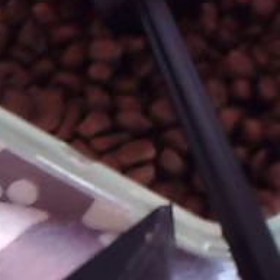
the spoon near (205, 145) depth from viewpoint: 146 mm.
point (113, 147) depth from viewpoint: 181 mm.
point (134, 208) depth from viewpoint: 157 mm.
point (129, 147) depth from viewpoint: 178 mm.
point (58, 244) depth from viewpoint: 201 mm.
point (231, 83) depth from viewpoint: 181 mm.
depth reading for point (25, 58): 204 mm.
